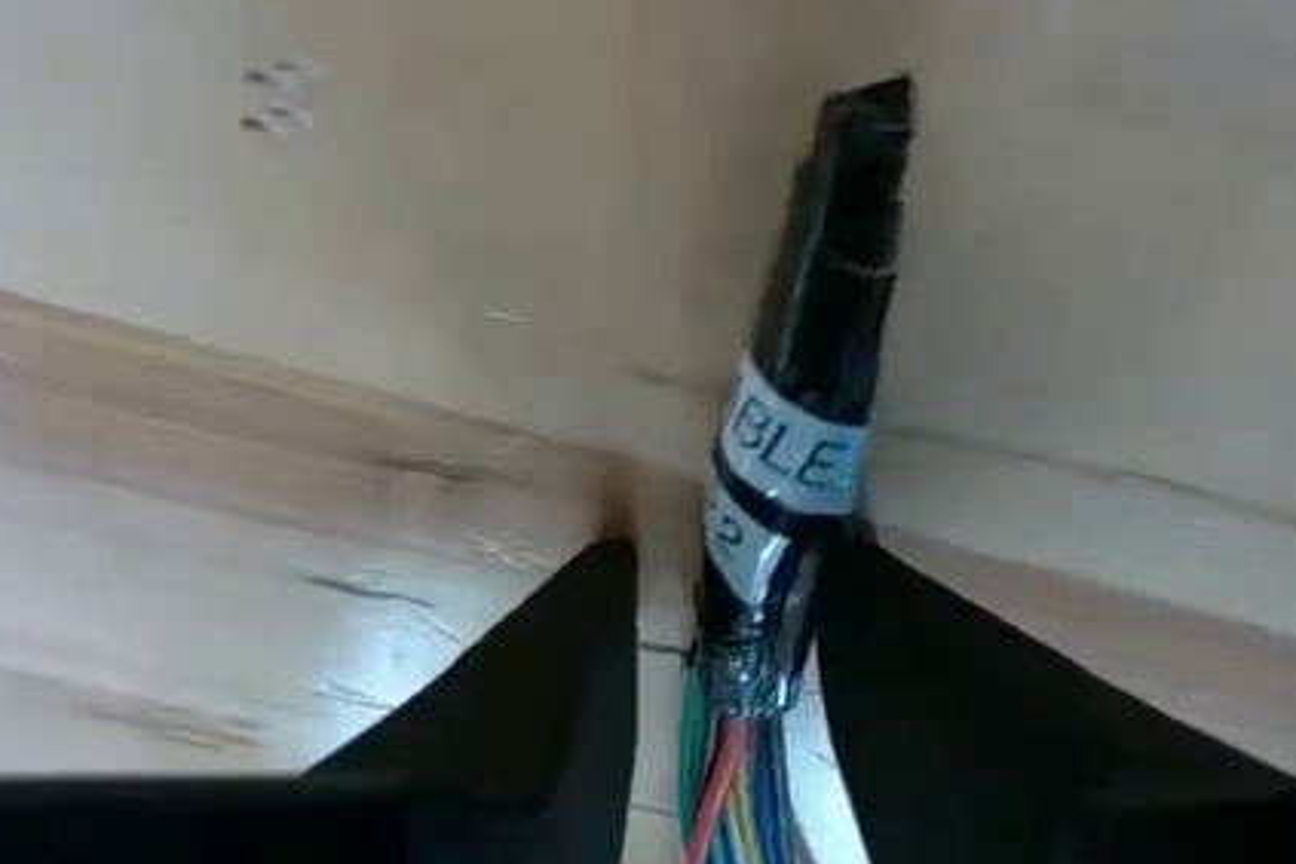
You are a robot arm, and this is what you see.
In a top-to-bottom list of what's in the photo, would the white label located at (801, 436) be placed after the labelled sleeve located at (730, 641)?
no
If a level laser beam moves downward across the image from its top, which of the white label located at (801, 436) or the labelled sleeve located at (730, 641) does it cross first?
the white label
